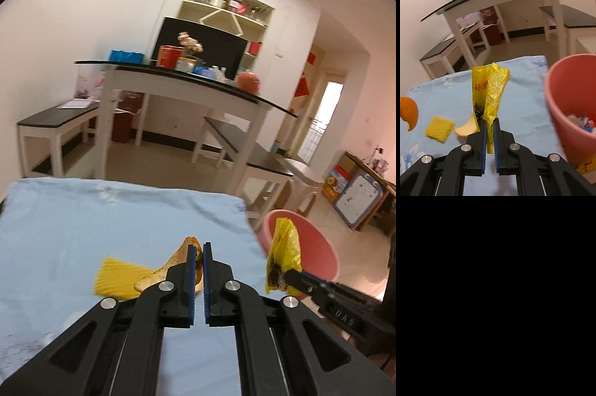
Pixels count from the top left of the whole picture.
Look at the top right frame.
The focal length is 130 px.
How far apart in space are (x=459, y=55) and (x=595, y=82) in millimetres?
1650

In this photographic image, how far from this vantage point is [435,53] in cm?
94.4

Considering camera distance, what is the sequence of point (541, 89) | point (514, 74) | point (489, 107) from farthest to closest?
1. point (514, 74)
2. point (541, 89)
3. point (489, 107)

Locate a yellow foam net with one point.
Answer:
[439, 128]

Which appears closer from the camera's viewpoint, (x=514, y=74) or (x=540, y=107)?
(x=540, y=107)

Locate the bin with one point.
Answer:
(593,95)

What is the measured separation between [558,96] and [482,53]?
161.5cm

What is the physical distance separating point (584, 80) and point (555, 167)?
0.304 m

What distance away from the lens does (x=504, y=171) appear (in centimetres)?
6.9

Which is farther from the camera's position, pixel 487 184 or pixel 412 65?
pixel 412 65

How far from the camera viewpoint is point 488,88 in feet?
0.414

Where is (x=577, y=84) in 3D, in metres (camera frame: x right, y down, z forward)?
(0.209, -0.031, 0.289)

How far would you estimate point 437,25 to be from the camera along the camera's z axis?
119.3 cm

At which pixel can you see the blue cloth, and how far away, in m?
(522, 99), 0.269 m

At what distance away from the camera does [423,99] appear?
0.404 m

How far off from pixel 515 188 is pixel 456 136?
16.3cm

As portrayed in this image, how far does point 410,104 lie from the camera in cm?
15.4

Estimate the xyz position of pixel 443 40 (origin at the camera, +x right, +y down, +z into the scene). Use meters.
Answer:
(-0.591, -0.629, 1.219)

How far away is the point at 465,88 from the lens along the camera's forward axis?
1.199ft

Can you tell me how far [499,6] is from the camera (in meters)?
1.457

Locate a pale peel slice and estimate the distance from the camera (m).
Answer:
(466,128), 0.247 m

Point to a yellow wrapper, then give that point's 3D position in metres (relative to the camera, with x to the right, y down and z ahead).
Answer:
(489, 93), at (-0.008, -0.004, 0.124)
